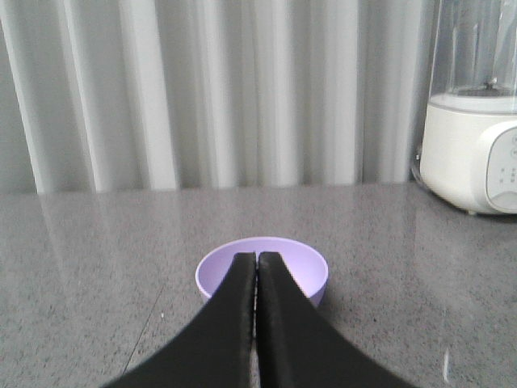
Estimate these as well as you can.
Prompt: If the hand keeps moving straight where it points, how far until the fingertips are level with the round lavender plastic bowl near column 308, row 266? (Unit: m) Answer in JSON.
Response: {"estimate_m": 0.275}

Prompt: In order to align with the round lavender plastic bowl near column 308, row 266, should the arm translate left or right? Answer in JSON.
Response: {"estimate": "right"}

